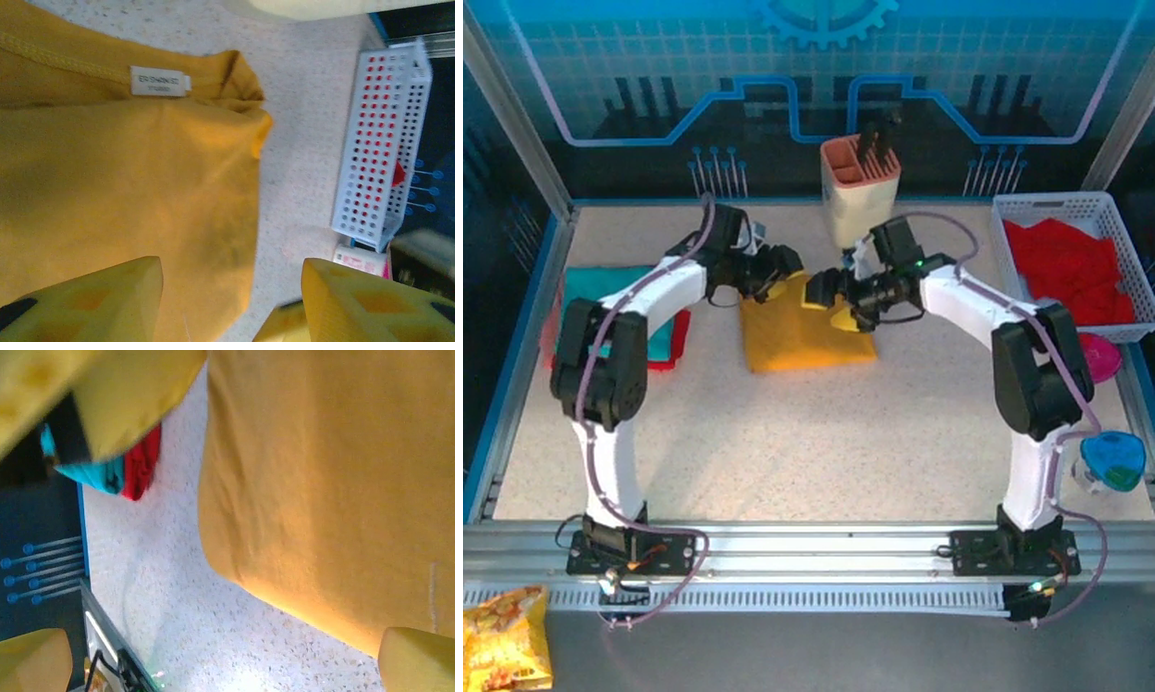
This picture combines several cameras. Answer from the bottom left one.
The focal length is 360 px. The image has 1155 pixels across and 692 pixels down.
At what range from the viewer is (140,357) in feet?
0.406

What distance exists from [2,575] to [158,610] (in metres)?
0.371

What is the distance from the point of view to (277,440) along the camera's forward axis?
0.647ft

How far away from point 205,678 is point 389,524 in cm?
27.6

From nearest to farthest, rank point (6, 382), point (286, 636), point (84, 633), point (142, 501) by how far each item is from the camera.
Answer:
point (6, 382), point (286, 636), point (142, 501), point (84, 633)

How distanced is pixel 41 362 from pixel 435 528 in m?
0.151

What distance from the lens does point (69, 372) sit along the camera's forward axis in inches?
3.09

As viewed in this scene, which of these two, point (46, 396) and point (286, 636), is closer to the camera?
point (46, 396)

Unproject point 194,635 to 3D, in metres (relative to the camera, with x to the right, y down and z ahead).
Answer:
(-0.033, 0.116, 0.368)

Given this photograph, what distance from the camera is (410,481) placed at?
0.155 m

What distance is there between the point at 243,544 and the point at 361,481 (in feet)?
0.271

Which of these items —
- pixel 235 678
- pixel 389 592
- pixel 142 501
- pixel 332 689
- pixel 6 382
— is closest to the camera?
pixel 6 382

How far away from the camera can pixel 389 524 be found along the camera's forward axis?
0.161 m

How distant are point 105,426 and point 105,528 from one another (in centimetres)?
43.1

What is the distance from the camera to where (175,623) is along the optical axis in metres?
0.400

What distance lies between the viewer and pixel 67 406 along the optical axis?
134mm

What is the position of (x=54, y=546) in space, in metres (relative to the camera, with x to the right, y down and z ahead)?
(-0.323, 0.047, 0.668)

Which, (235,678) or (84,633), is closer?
(235,678)

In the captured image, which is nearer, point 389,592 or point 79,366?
point 79,366

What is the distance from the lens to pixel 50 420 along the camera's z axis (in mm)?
137

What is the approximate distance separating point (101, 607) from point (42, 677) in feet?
1.969

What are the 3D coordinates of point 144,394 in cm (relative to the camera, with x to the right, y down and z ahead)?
(-3.0, -4.5, 12.8)

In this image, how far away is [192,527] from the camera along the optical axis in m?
0.330
